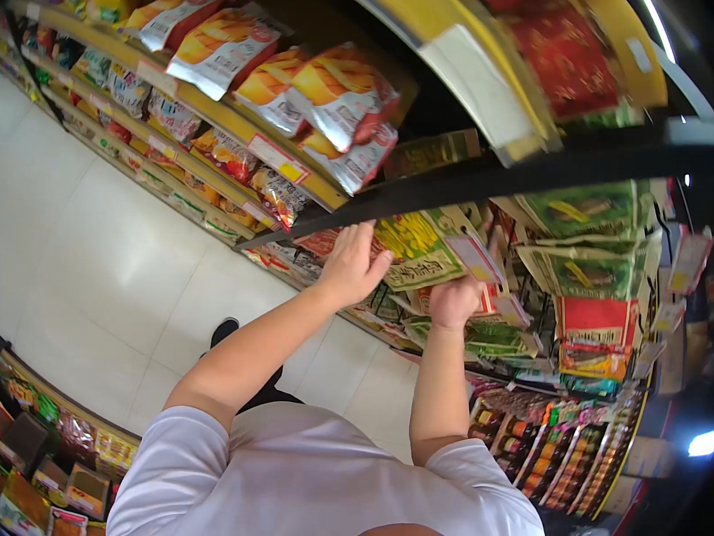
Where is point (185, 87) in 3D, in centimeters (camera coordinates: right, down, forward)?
(-22.0, -24.0, 25.1)

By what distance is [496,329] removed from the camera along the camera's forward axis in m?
0.633

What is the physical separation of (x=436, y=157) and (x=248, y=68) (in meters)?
0.303

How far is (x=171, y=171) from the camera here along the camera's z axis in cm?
64.4

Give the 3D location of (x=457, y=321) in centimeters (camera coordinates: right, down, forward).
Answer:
(15.3, 8.0, 39.5)

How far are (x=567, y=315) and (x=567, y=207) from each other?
0.279m

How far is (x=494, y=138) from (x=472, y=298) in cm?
25.4

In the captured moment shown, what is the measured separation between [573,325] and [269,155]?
0.574 metres

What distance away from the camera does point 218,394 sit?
0.884 feet

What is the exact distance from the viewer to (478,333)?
0.660m

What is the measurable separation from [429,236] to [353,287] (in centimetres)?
12.9

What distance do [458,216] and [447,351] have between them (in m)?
0.209

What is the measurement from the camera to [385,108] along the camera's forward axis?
0.277m

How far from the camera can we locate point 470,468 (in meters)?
0.272

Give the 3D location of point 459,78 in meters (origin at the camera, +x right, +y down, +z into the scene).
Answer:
(0.071, -0.124, 0.142)

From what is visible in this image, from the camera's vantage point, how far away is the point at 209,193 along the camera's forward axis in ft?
2.268

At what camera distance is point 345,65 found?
235mm

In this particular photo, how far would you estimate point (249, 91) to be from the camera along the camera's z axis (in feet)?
0.826
